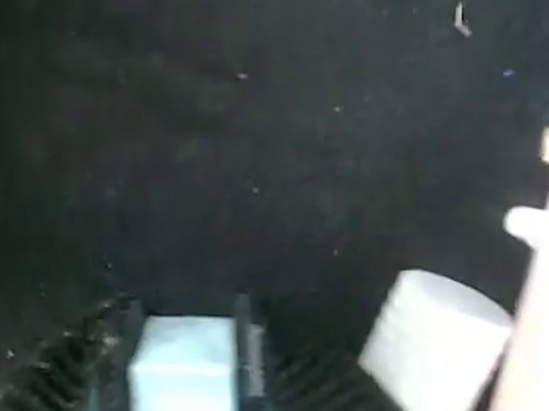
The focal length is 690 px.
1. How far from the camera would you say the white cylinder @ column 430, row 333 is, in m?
0.124
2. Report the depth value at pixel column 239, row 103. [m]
0.115
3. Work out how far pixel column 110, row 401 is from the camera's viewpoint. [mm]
109
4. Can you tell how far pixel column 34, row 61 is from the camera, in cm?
10.9
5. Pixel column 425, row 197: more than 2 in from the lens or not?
yes
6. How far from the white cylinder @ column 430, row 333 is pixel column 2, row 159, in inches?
3.1
